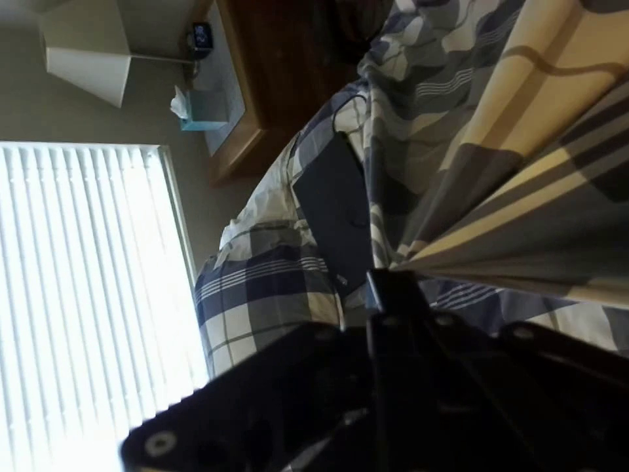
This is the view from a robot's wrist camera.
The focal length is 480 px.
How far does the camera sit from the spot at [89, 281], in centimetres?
172.8 cm.
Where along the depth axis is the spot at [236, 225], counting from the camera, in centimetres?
153.9 cm.
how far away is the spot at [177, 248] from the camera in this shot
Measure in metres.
1.934 m.
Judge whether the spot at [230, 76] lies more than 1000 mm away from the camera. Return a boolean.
True
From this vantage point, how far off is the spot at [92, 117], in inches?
74.8 in.
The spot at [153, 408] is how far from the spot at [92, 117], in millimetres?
1150 mm.
